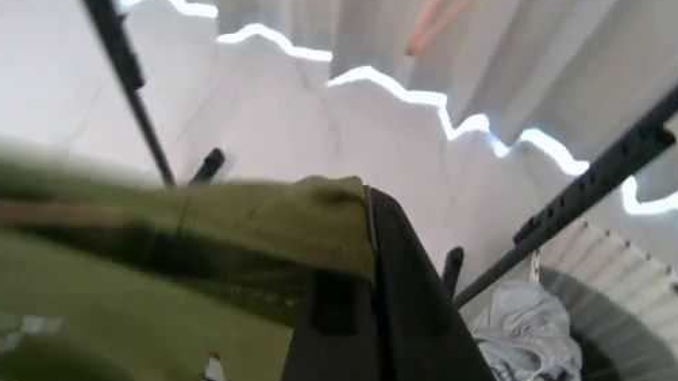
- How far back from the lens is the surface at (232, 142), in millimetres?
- 1286 millimetres
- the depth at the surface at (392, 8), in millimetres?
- 1238 millimetres
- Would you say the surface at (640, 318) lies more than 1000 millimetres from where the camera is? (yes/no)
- No
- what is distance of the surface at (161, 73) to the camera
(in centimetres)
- 138.4 centimetres
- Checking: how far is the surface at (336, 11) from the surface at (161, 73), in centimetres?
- 58.7 centimetres
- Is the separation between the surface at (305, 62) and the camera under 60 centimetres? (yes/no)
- No
